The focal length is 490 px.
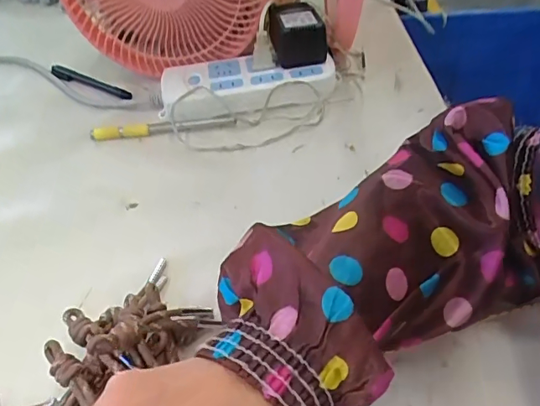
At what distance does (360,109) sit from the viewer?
52.0 centimetres

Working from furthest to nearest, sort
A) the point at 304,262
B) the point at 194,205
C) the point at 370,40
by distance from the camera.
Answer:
the point at 370,40 > the point at 194,205 > the point at 304,262

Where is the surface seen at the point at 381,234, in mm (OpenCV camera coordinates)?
(61, 17, 266)

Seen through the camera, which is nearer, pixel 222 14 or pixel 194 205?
pixel 194 205

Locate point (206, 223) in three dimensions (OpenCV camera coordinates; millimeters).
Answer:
(-53, 17, 412)

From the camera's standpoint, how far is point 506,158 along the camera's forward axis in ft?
0.923

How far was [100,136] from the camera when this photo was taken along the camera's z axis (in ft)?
1.657

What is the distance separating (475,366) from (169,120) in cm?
36.6

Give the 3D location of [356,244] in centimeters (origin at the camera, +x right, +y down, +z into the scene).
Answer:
(4.5, 2.2, 25.6)

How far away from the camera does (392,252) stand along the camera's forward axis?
263 millimetres

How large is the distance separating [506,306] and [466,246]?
0.078 metres

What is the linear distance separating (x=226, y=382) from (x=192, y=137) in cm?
32.7

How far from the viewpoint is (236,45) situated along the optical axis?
563 millimetres

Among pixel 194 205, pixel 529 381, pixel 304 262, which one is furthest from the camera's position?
pixel 194 205

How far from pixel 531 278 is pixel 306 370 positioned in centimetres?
16.8

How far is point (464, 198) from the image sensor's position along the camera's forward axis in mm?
274

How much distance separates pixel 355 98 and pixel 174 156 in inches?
7.81

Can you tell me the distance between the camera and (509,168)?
28.4 cm

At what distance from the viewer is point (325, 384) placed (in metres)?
0.214

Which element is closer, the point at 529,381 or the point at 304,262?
the point at 304,262

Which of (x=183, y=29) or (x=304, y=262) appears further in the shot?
(x=183, y=29)

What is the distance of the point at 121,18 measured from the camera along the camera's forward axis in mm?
593

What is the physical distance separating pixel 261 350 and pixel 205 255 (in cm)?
18.7
